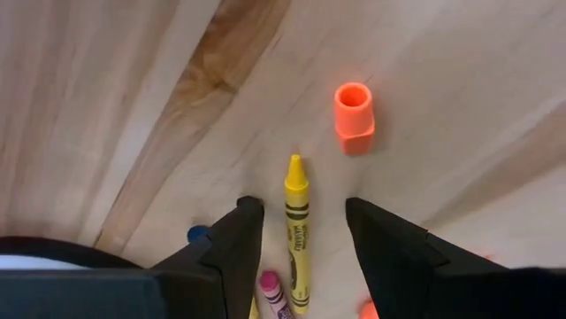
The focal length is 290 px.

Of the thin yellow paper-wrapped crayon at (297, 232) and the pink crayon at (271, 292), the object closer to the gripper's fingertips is the thin yellow paper-wrapped crayon.
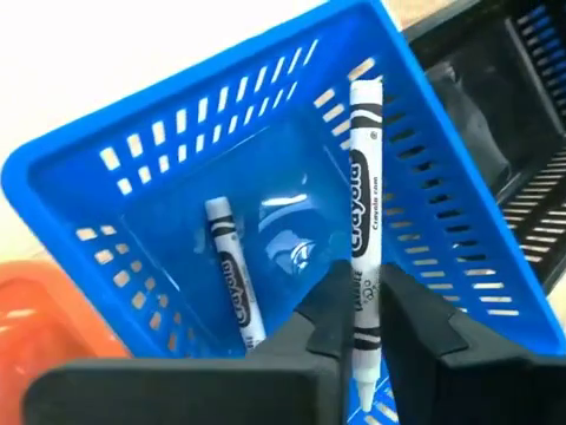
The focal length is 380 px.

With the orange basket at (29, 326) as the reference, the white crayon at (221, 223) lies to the right in the picture.
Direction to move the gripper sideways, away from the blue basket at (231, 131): right.
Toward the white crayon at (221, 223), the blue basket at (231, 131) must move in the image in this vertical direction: down.
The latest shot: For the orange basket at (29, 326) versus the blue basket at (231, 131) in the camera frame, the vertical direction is down.
